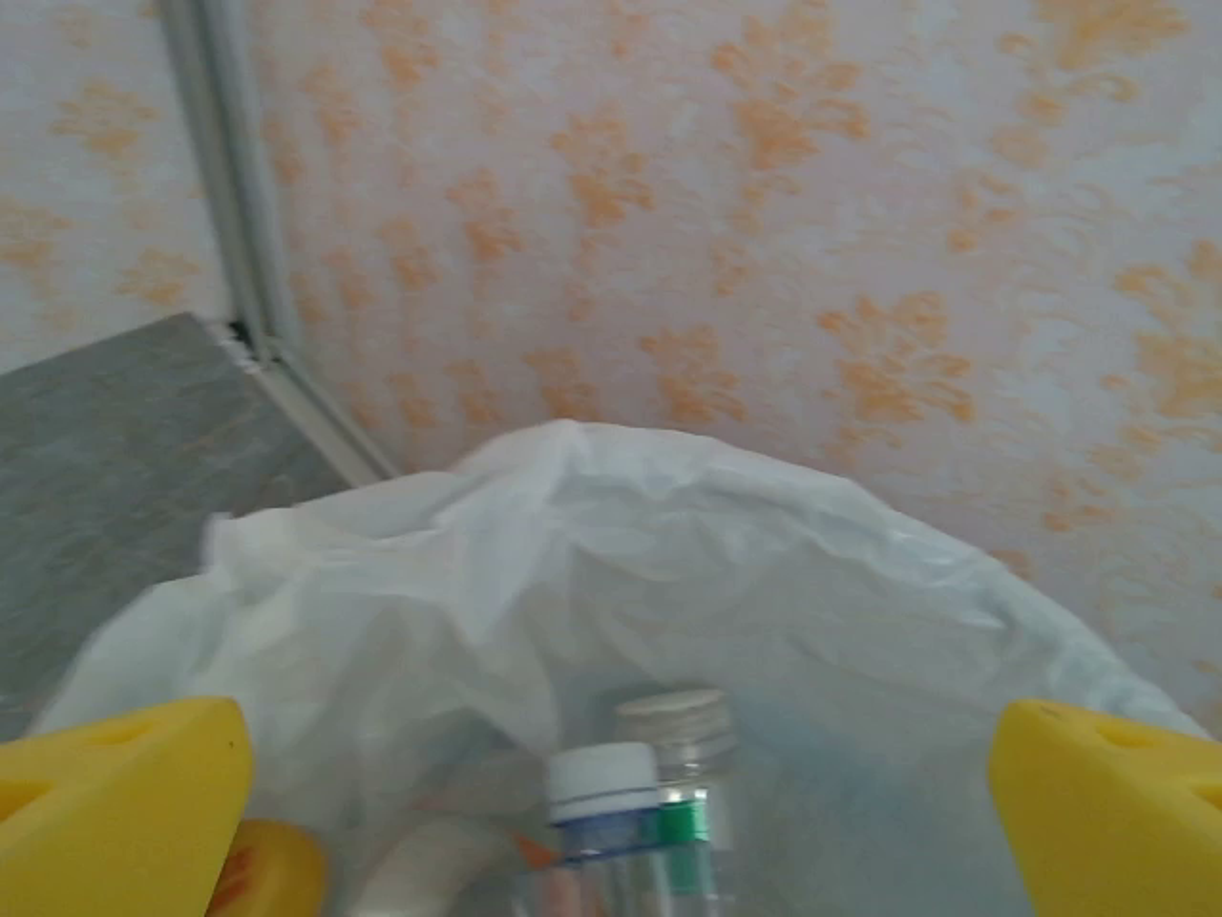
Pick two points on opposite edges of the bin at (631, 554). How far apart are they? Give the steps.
Physical size ≈ 23.0 cm
Edge pixels: (69, 668), (1131, 668)
Size in pixels = 1131 - 69 = 1062 px
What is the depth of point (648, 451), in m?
0.198
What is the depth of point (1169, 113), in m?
0.169
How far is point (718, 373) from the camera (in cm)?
30.9
